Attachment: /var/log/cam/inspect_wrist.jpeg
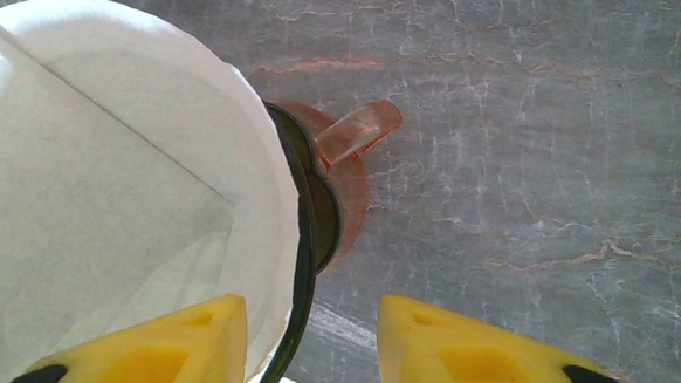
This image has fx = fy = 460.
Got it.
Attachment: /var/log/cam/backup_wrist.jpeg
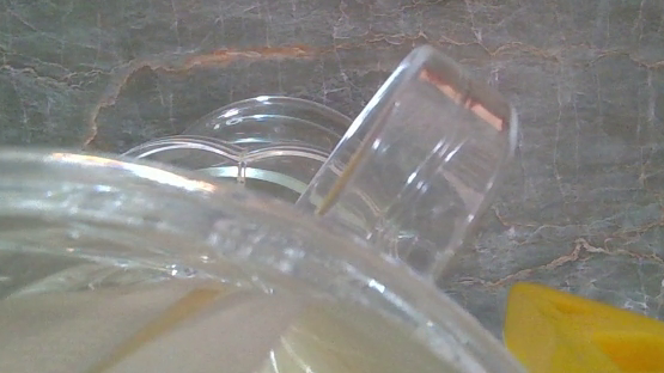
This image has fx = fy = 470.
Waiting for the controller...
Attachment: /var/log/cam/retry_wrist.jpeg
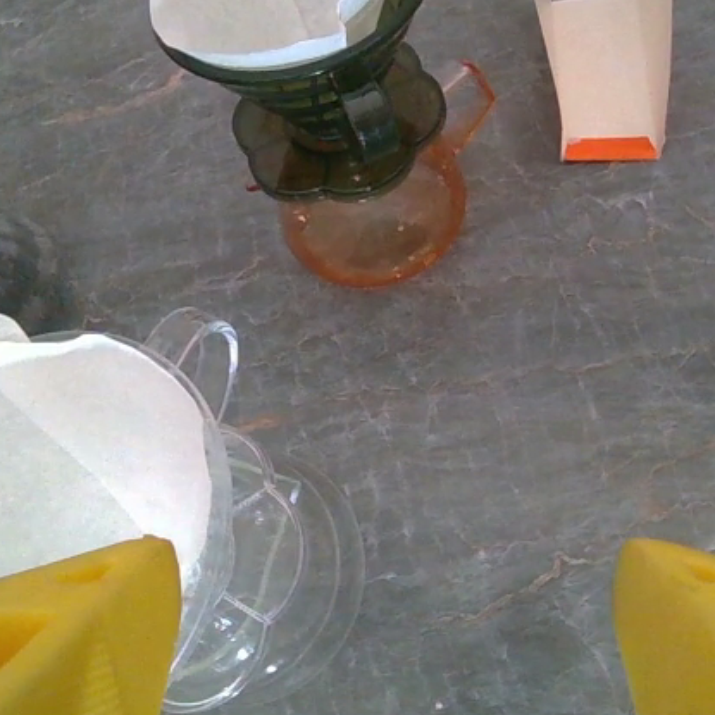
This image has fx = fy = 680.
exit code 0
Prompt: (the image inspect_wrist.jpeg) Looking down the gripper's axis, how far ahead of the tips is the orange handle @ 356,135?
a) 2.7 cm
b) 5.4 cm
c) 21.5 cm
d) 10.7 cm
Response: d

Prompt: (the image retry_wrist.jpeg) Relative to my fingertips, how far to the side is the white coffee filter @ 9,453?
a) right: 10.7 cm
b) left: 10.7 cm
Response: b

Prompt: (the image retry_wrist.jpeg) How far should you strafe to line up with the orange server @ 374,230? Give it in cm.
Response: Left: 1.1 cm.

